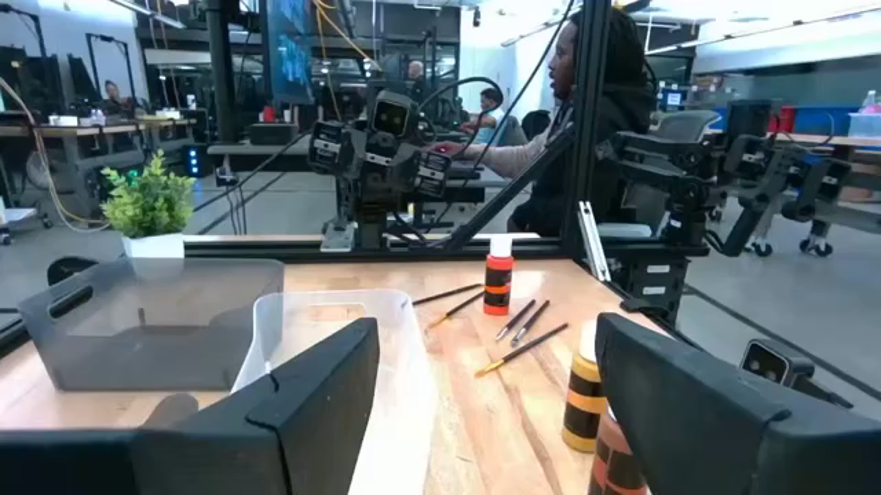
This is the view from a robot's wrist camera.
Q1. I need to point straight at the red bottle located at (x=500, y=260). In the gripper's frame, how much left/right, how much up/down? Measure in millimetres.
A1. 58 millimetres to the right, 143 millimetres down

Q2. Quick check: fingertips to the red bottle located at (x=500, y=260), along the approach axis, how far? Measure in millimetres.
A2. about 420 millimetres

